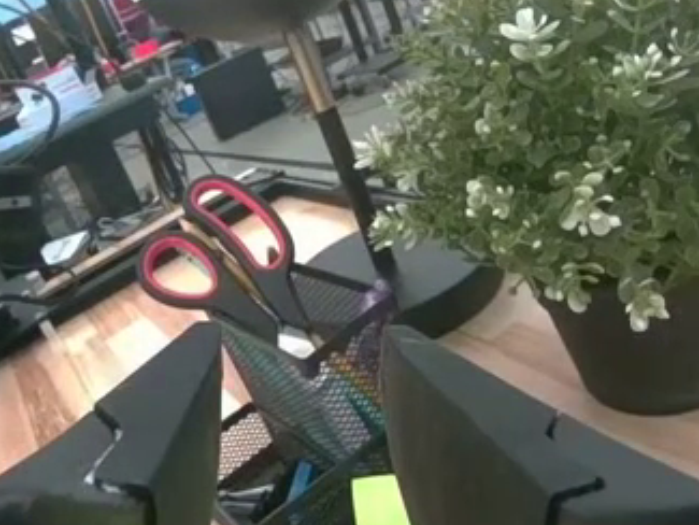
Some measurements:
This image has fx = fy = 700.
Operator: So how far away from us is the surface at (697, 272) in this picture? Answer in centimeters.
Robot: 24.6 centimeters.
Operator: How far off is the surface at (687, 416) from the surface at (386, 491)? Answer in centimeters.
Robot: 14.4 centimeters.
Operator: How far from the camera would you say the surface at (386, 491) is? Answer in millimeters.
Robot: 297 millimeters.
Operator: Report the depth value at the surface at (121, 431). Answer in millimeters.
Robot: 67 millimeters.
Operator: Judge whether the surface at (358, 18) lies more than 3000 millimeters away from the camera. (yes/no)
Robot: Yes.
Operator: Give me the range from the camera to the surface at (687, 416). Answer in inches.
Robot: 13.5 inches.
